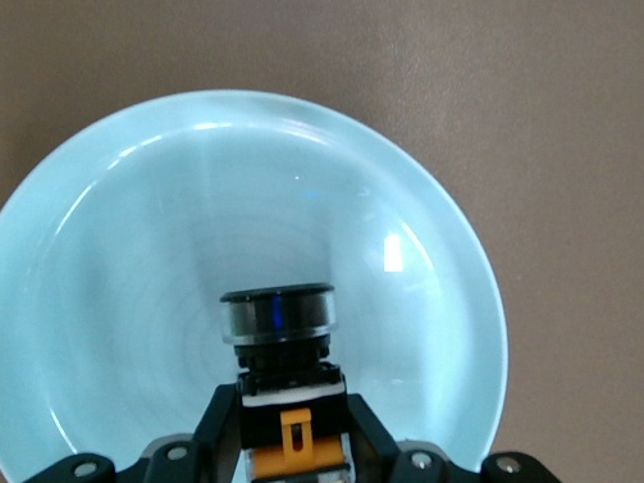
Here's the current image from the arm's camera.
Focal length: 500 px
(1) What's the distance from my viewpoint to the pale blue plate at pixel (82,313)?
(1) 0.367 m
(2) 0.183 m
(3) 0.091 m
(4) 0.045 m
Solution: (2)
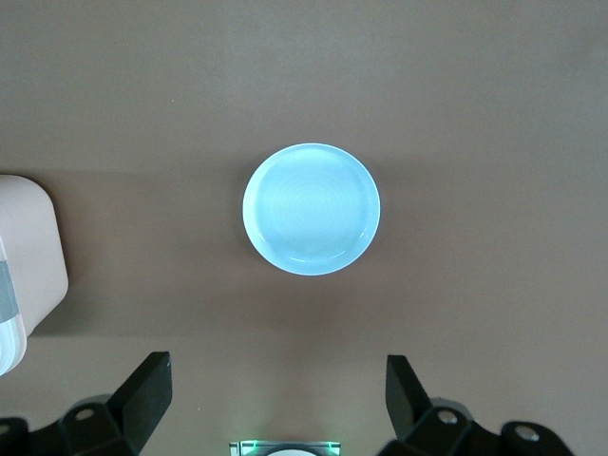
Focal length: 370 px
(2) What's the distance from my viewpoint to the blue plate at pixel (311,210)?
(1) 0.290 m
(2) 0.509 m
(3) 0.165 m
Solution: (2)
